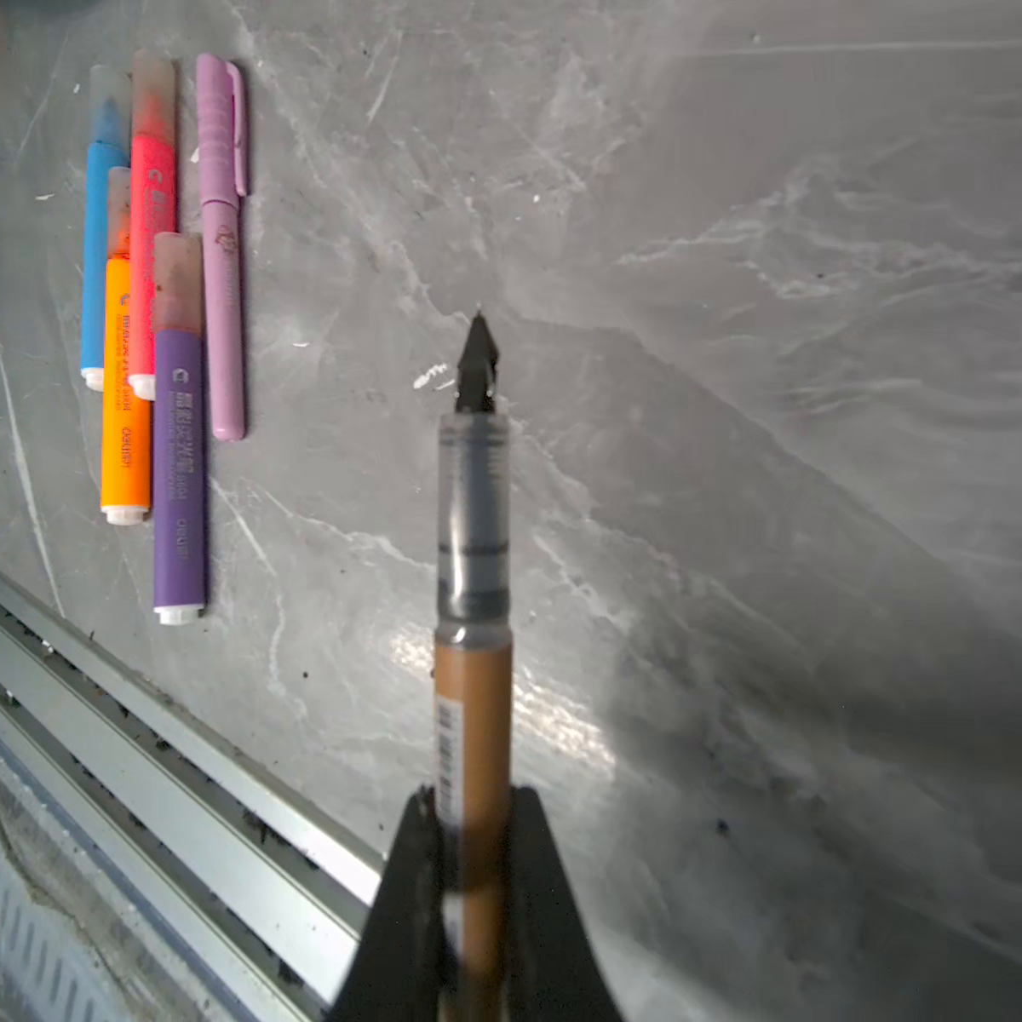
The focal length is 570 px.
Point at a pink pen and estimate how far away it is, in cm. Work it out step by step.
Pixel: (221, 118)
Opposite edges: (220, 59), (229, 440)
Apparent size = sqrt((229 - 220)**2 + (440 - 59)**2) = 381 px
True size ~ 13.4 cm
Depth = focal length * true size / apparent size = 570 * 13.4 / 381 = 20.0 cm
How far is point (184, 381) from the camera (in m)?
0.20
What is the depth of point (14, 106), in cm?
31.8
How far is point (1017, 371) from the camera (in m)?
0.10
